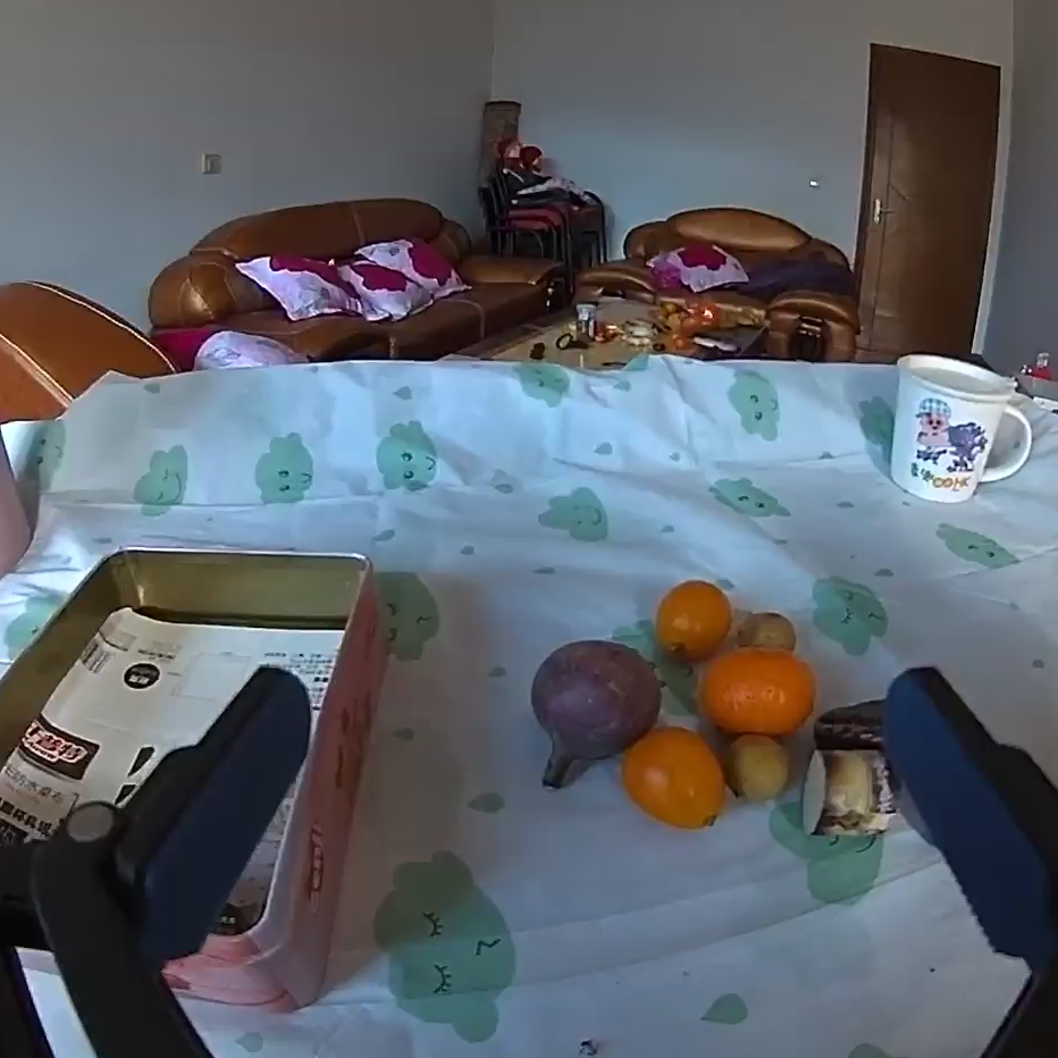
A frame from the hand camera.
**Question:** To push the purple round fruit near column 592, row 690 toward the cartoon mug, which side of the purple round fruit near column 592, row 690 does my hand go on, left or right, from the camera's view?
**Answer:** Left.

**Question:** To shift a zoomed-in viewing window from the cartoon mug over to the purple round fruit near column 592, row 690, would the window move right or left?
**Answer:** Left.

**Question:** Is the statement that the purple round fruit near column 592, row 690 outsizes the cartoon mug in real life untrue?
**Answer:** Yes.

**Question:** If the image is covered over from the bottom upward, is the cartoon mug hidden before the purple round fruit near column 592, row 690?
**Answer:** No.

